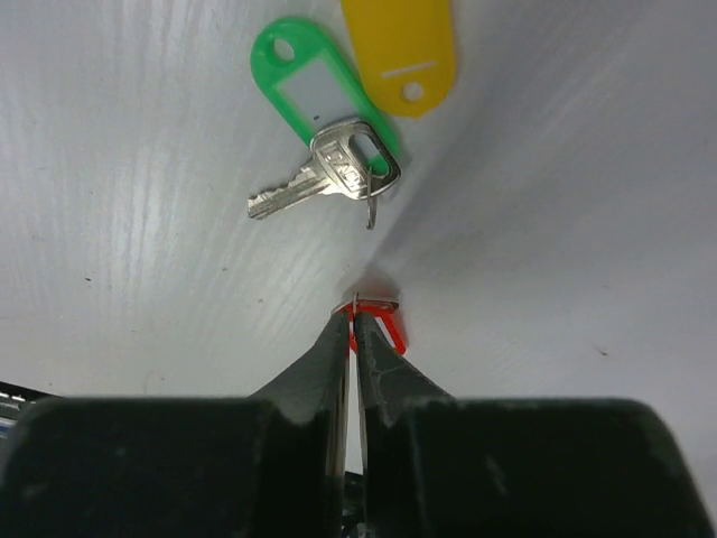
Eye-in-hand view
In image coordinates, must the yellow tag at (401, 38) move up or down to reach the silver key at (334, 170)?

down

in the photo, does the green tag at (309, 84) have to go down or up to get to the silver key at (334, 170)?

down

State whether the green tag at (309, 84) appears to the right or left of the fingertips in the image.

left

Which lateral direction should the end effector move to line up with the yellow tag at (401, 38)?

right

